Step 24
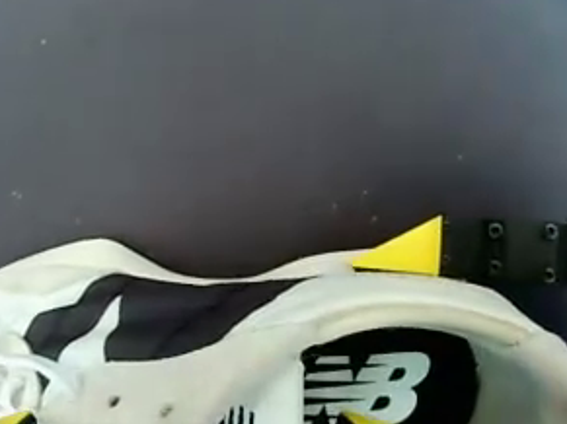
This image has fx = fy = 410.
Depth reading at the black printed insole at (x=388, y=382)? ~144 mm
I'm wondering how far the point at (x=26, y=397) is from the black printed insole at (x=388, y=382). ~129 mm
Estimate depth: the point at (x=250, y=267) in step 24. ~179 mm
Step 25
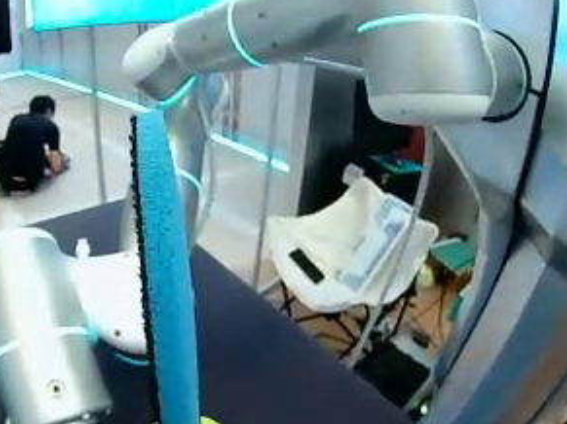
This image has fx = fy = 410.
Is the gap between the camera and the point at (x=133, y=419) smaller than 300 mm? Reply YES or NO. NO
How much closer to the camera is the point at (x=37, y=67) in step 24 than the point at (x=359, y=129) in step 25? 1744 mm
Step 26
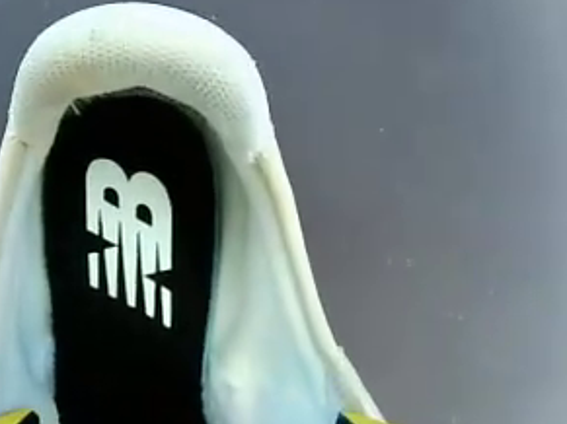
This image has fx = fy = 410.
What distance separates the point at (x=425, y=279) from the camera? ~220 mm
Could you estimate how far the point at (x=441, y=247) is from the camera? ~223 mm
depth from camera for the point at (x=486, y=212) ~234 mm
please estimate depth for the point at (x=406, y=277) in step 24 ~113 mm
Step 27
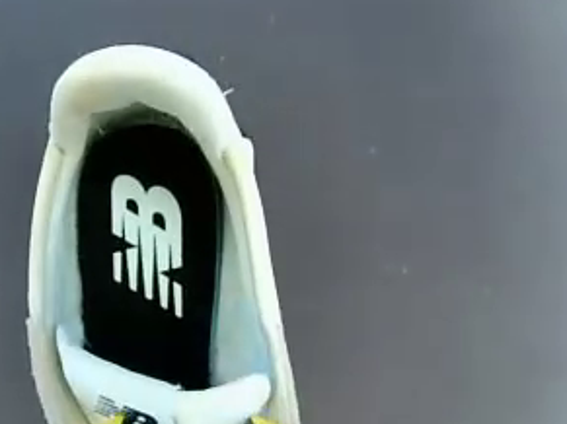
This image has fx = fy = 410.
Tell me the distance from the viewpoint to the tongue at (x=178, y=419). ~104 mm
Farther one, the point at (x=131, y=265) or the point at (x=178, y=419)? The point at (x=131, y=265)
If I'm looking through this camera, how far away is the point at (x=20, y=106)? ~185 mm
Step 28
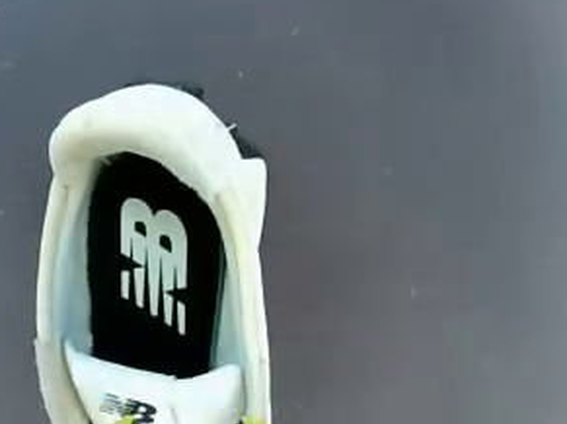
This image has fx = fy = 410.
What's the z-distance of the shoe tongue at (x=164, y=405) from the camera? ~106 mm
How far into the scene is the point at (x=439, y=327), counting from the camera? ~236 mm
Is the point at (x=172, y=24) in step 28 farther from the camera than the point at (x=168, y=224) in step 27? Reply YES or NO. YES
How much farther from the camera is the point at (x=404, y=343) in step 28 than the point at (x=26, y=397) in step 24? 131 mm
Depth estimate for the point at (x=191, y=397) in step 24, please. ~80 mm
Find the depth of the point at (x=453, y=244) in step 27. ~246 mm
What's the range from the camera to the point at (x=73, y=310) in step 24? ~123 mm
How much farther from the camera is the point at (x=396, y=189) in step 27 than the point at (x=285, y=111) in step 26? 47 mm
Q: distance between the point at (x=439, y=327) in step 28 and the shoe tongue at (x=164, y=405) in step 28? ~186 mm
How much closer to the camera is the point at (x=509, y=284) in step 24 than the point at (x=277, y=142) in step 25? 2000 mm
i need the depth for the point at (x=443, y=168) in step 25 ~2523 mm
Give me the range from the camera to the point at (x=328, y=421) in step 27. ~220 mm
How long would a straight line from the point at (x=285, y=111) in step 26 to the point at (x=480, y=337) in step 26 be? ~185 mm
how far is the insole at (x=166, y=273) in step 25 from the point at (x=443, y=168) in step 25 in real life ~2683 mm
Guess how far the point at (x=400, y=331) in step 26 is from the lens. ~217 mm
